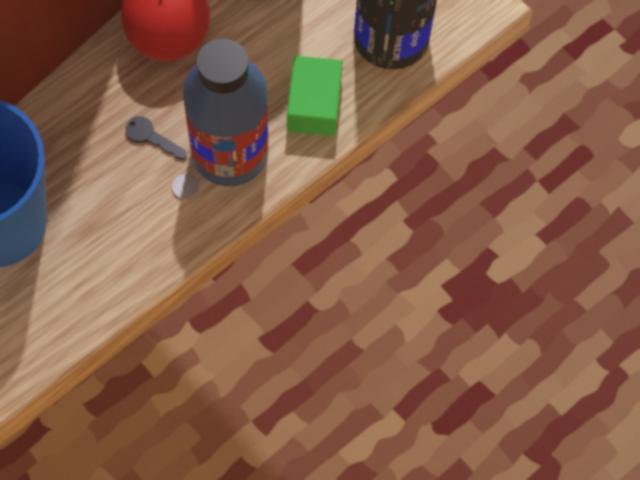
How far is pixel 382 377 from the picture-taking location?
1730mm

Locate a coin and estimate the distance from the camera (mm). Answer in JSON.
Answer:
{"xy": [185, 186], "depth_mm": 889}

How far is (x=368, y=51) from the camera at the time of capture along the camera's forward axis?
91.4 cm

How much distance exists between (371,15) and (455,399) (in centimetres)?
92.6

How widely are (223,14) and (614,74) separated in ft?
3.569

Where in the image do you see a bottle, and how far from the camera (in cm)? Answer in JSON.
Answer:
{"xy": [226, 114], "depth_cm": 81.0}

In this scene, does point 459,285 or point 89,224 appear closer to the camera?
point 89,224

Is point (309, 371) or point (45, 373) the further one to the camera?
point (309, 371)

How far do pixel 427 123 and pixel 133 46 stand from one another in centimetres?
100.4

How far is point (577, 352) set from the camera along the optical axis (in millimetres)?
1749

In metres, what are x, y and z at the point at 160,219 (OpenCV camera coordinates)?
(-0.104, -0.013, 0.881)

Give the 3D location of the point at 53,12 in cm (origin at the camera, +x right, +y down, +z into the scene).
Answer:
(-17.3, -14.8, 87.3)

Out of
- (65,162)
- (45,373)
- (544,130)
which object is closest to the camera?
(45,373)

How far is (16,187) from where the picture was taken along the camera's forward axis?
0.883 metres

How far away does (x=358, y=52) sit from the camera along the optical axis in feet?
3.050

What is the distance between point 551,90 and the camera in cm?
190.1

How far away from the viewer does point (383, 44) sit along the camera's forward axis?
89.7cm

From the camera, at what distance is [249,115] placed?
817 mm

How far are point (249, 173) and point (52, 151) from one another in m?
0.134
